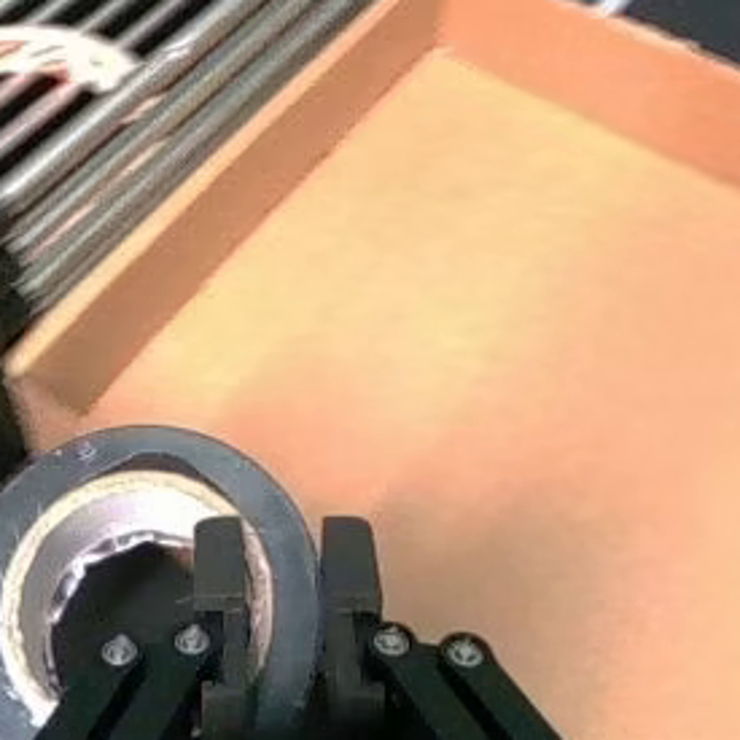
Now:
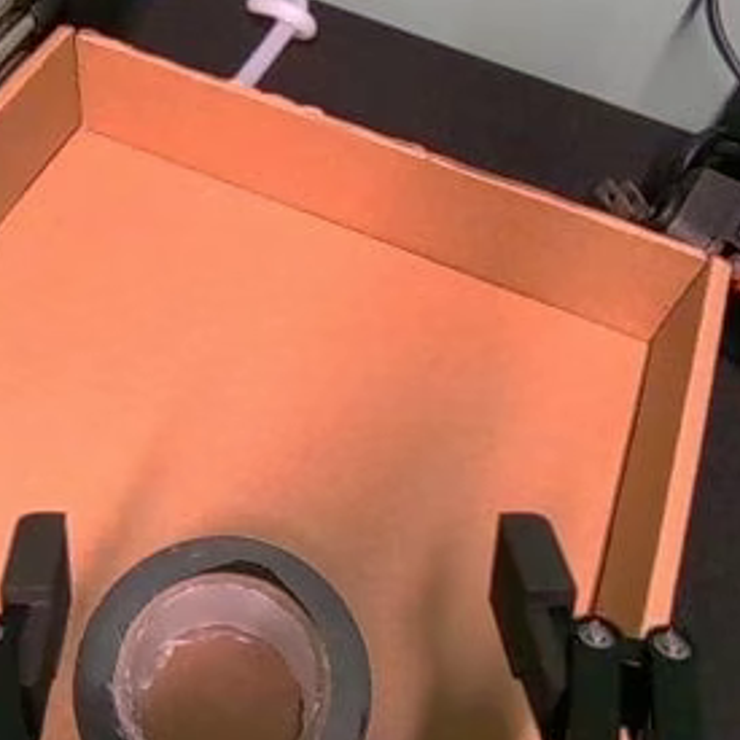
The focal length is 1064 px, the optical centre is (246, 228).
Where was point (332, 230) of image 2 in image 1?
[676, 168]
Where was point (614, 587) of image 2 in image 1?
out of view
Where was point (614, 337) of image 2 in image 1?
out of view
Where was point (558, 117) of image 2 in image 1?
out of view
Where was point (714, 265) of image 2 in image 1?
out of view
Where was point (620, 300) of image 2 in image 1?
out of view
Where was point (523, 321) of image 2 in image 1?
out of view
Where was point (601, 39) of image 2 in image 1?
out of view
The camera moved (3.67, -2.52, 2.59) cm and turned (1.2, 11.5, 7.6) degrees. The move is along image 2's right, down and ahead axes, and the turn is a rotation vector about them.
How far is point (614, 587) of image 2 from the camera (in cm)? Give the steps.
In image 1: out of view, so can't triangulate
Estimated depth ≈ 23.7 cm
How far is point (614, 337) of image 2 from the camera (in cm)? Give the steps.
In image 1: out of view, so can't triangulate
Estimated depth ≈ 30.2 cm
